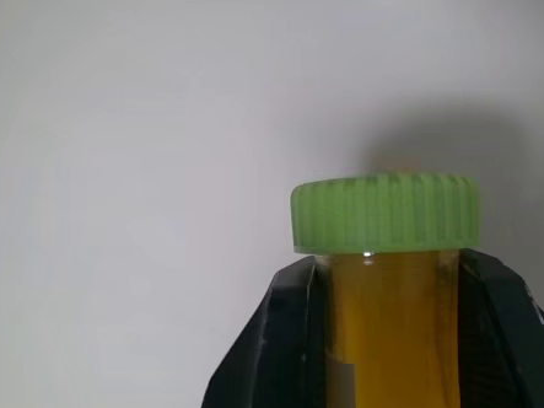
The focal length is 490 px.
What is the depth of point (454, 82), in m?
0.123
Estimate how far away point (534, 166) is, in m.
0.116
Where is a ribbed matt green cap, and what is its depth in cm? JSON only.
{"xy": [393, 213], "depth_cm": 7.6}
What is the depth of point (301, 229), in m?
0.085
